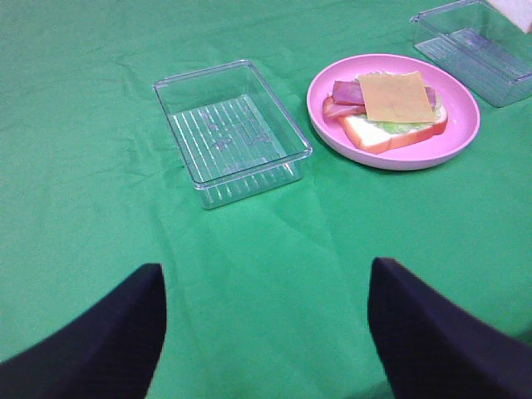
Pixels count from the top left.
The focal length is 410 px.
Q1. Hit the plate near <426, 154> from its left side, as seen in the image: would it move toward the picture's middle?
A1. no

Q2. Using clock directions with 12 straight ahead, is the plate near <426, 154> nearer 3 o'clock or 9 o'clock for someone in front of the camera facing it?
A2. 9 o'clock

